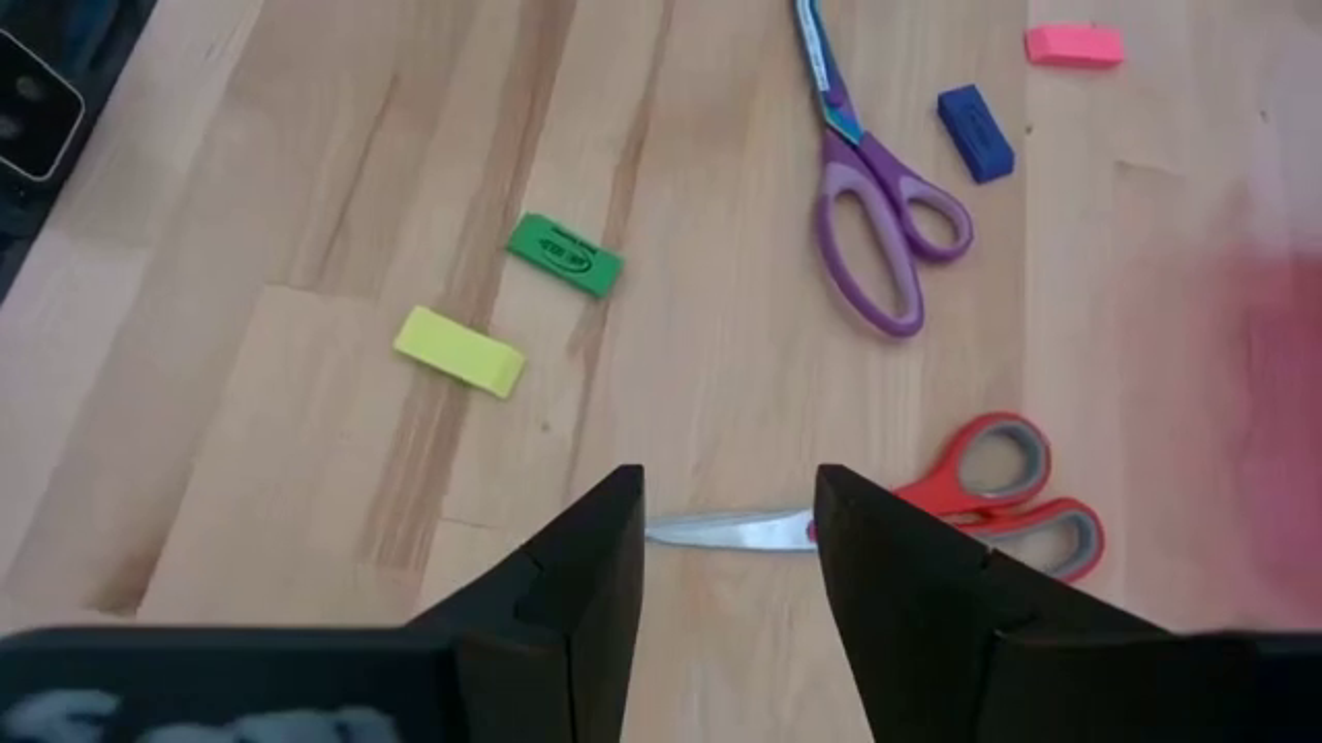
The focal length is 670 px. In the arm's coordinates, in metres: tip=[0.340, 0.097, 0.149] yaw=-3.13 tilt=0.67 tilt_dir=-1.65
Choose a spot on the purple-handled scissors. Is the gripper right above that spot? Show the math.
Purple-handled scissors: at (864, 172)
Going straight down, the gripper lands at: (659, 549)
Offset right in the picture: about 0.092 m
Offset up in the picture: about 0.168 m
Picture right, in the arm's axes = (cos(yaw), sin(yaw)) = (cos(-3.13), sin(-3.13)) = (-1.000, -0.012)
Picture up, in the arm's axes = (-sin(yaw), cos(yaw)) = (0.012, -1.000)
Move = offset right * picture right + offset up * picture up = 0.092 * (-1.000, -0.012) + 0.168 * (0.012, -1.000) = (-0.090, -0.169) m
Goal = tip + move = (0.340, 0.097) + (-0.090, -0.169) = (0.250, -0.072) m
Distance to move = sqrt((-0.090)^2 + (-0.169)^2) = 0.191 m
Lined up (within 0.02 m)? 0.191 >= 0.02, so no
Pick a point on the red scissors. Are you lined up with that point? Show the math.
Red scissors: at (988, 512)
Going straight down, the gripper lands at: (659, 549)
Offset right in the picture: about 0.133 m
Offset up in the picture: about 0.014 m
Picture right, in the arm's axes = (cos(yaw), sin(yaw)) = (cos(-3.13), sin(-3.13)) = (-1.000, -0.012)
Picture up, in the arm's axes = (-sin(yaw), cos(yaw)) = (0.012, -1.000)
Move = offset right * picture right + offset up * picture up = 0.133 * (-1.000, -0.012) + 0.014 * (0.012, -1.000) = (-0.133, -0.016) m
Goal = tip + move = (0.340, 0.097) + (-0.133, -0.016) = (0.207, 0.081) m
Distance to move = sqrt((-0.133)^2 + (-0.016)^2) = 0.134 m
Lined up (within 0.02 m)? 0.134 >= 0.02, so no
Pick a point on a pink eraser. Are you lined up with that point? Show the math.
Pink eraser: at (1062, 44)
Going straight down, the gripper lands at: (659, 549)
Offset right in the picture: about 0.209 m
Offset up in the picture: about 0.257 m
Picture right, in the arm's axes = (cos(yaw), sin(yaw)) = (cos(-3.13), sin(-3.13)) = (-1.000, -0.012)
Picture up, in the arm's axes = (-sin(yaw), cos(yaw)) = (0.012, -1.000)
Move = offset right * picture right + offset up * picture up = 0.209 * (-1.000, -0.012) + 0.257 * (0.012, -1.000) = (-0.206, -0.260) m
Goal = tip + move = (0.340, 0.097) + (-0.206, -0.260) = (0.134, -0.163) m
Distance to move = sqrt((-0.206)^2 + (-0.260)^2) = 0.332 m
Lined up (within 0.02 m)? 0.332 >= 0.02, so no
